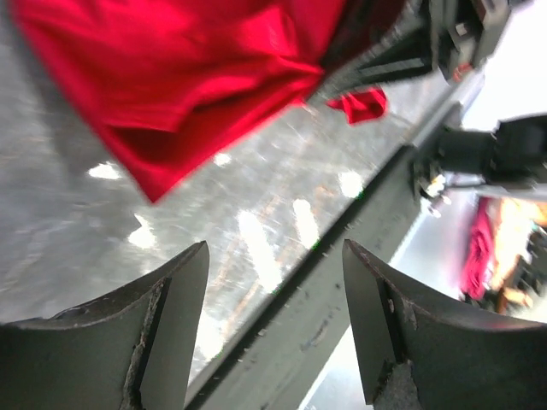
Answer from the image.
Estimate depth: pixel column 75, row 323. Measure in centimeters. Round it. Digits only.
6
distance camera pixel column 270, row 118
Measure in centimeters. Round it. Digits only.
17
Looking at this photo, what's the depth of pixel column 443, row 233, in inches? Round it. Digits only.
24
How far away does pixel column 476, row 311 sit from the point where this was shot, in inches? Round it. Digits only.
3
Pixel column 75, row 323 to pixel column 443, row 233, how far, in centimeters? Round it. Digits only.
65
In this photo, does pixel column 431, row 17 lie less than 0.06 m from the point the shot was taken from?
Nope.
